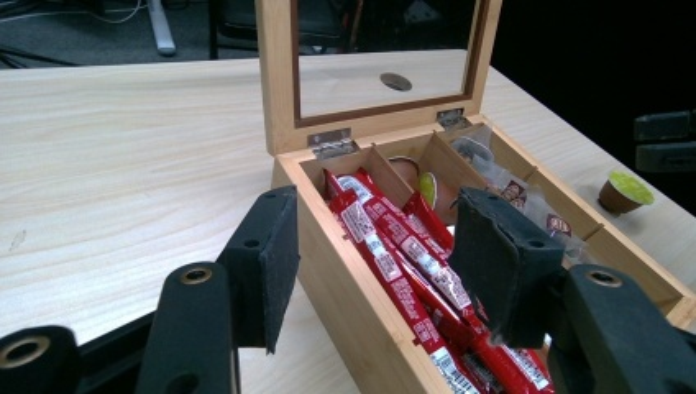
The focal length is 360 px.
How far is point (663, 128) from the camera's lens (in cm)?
34.4

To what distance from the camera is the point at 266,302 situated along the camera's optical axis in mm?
75

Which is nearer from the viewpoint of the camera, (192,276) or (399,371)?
(192,276)

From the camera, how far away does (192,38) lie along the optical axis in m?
1.62

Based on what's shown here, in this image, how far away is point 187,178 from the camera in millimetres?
310

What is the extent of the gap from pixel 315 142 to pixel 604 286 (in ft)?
0.72

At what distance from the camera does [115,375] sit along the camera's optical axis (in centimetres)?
6.0

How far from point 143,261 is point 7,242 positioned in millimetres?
86

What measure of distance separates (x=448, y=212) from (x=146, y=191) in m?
0.25

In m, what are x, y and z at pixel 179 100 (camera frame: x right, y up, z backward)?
(-0.179, 0.102, -0.378)

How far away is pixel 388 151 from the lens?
0.971 ft

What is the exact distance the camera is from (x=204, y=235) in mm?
276

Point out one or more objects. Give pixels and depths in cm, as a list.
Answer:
- packet lane [411,271]: 21.2 cm

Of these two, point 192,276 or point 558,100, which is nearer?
point 192,276

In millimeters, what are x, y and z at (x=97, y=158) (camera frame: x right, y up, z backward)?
(-213, 33, -300)

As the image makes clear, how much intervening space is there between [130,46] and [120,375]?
177.5 cm

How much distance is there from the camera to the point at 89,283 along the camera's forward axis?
231mm

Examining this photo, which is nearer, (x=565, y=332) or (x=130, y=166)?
(x=565, y=332)
